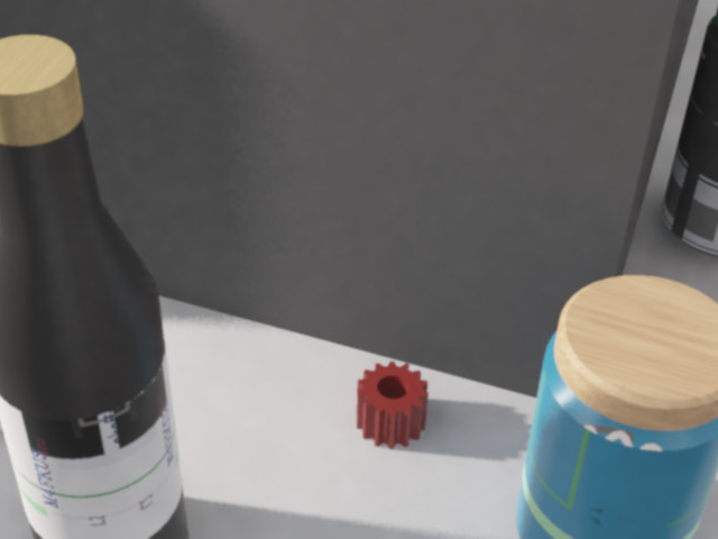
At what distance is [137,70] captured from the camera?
50.3 centimetres

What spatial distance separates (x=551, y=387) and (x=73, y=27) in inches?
9.82

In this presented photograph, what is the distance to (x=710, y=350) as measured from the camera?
41.0 centimetres

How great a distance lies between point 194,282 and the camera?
0.577m

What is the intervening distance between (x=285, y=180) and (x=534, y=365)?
13.9 centimetres

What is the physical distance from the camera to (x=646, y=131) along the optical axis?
439mm

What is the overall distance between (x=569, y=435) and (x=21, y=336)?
0.190 metres

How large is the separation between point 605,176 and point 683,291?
5.5 centimetres

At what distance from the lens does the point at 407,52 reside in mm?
452

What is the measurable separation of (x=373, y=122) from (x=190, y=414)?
0.160 m

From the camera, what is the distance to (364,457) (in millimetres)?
521

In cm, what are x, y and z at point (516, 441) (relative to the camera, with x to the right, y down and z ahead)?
(7.0, 7.6, 53.0)

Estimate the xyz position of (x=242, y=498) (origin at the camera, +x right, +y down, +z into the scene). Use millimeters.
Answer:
(-49, 97, 503)

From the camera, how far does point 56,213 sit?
346mm

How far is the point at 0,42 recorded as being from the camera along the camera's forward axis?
0.335 meters

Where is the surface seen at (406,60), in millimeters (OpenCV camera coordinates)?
(18, -80, 454)

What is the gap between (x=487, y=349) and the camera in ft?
1.770

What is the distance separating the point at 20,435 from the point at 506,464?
0.219 m
